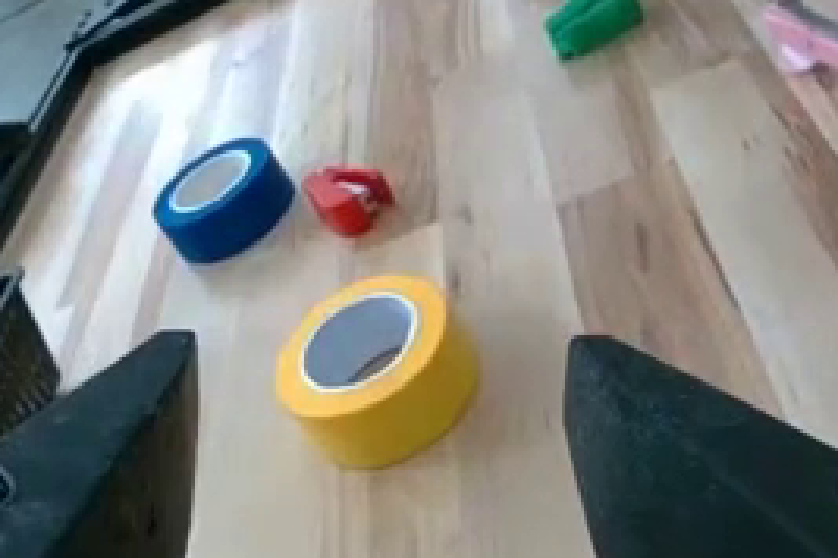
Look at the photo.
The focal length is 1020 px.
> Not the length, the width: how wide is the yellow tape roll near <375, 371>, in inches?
Roughly 2.1 in.
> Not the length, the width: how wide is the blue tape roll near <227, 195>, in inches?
Roughly 2.3 in.
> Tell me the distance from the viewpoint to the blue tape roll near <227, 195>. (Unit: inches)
Its depth is about 17.6 in.
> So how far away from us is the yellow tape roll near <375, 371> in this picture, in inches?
Approximately 12.5 in.
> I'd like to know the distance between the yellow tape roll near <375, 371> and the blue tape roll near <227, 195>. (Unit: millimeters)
~152 mm
